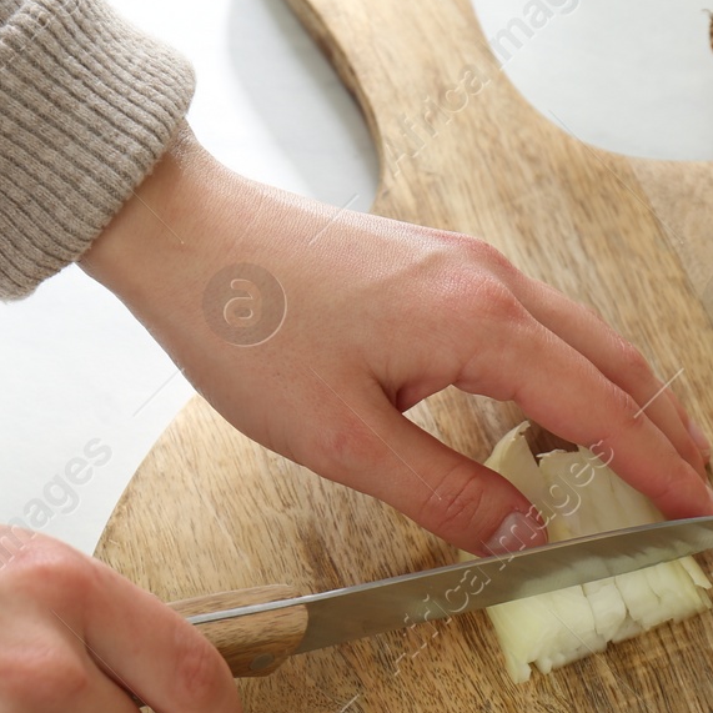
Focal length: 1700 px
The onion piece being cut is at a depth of 0.434 metres.
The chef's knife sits 0.412 metres from the camera.
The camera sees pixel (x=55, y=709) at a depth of 0.359 metres.
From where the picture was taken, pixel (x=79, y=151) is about 0.383 metres away.
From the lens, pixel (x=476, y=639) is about 0.439 metres away.
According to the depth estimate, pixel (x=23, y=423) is 0.485 metres from the camera.
